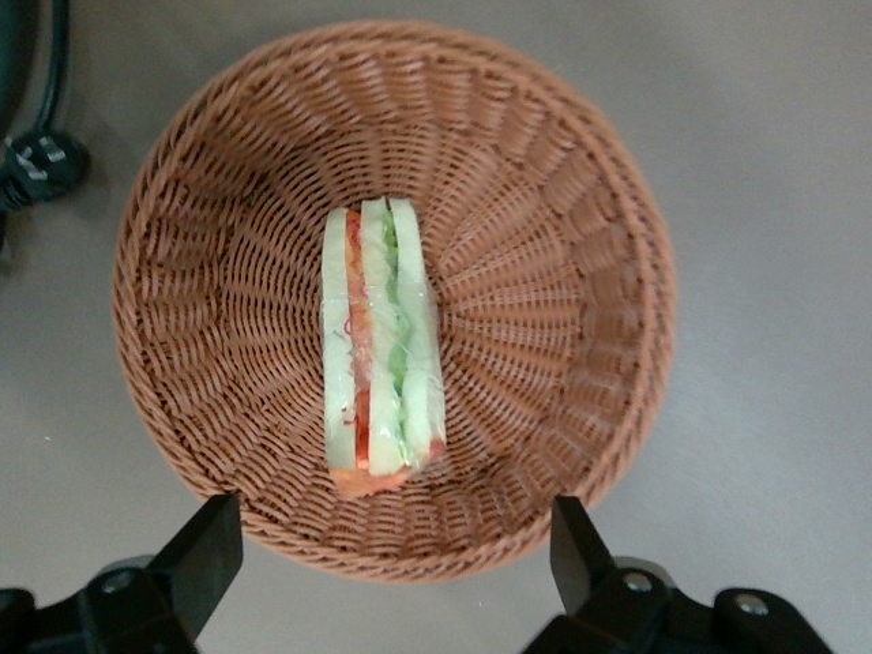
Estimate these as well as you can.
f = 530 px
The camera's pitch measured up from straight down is 11 deg.
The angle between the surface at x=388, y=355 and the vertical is 63 deg.
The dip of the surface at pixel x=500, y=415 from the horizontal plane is 4 deg.
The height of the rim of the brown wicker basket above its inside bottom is 4.7 cm.
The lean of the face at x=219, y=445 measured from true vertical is 33 deg.
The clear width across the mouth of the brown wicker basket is 27.3 cm.
